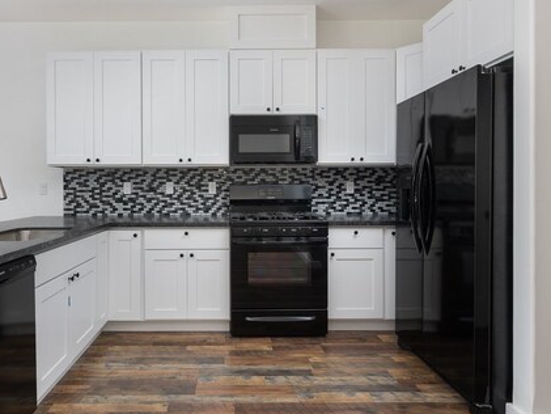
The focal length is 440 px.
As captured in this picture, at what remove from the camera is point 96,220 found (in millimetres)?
3560

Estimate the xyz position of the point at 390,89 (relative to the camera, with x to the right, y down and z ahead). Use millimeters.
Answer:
(959, -996, 3877)

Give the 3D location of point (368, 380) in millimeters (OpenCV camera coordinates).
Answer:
(551, 1053, 2817)

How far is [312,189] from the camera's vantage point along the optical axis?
165 inches

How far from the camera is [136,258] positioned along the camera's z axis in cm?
350

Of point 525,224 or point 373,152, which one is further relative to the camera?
point 373,152

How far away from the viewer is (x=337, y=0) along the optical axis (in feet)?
12.4

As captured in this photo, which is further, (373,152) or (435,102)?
(373,152)

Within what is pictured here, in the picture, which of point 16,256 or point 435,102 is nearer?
point 16,256

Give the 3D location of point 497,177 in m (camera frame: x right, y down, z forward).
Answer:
(1.10, -0.15, 2.38)

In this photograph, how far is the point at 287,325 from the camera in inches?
140

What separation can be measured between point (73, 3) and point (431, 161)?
3073mm

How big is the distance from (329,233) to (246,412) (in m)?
1.67

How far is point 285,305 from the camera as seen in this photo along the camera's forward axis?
3.57m

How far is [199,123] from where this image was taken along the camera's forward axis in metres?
3.75

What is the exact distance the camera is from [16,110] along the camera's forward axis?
12.9 ft

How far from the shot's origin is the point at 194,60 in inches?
145

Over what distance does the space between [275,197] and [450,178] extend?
179 centimetres

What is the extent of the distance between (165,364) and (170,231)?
3.48 feet

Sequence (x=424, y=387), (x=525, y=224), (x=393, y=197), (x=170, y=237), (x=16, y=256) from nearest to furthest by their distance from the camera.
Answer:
(x=16, y=256) < (x=525, y=224) < (x=424, y=387) < (x=170, y=237) < (x=393, y=197)

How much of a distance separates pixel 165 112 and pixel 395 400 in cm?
272

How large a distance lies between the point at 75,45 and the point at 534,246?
12.9ft

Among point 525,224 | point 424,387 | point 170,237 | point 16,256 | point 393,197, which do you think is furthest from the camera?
point 393,197
